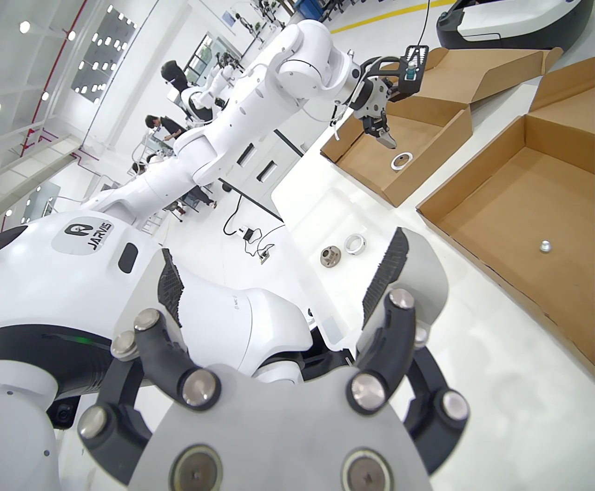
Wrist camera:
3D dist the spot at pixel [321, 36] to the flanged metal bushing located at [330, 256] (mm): 417
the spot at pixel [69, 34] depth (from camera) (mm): 3935
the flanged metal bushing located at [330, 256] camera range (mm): 533
